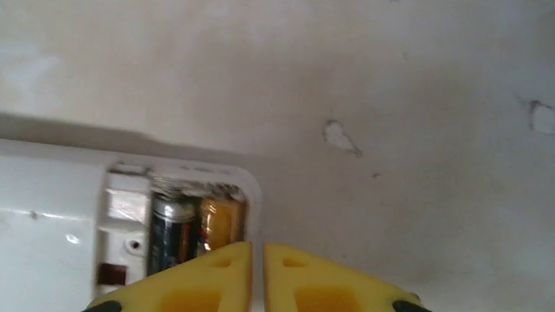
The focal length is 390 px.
Q: From the camera's view, is the black battery located at x=173, y=226 positioned to the right of the gripper? (Y/N)
A: N
Q: Is the gold battery located at x=221, y=214 situated farther than 0.04 m from the tips of the gripper's fingers, straight-line? (Y/N)
A: N
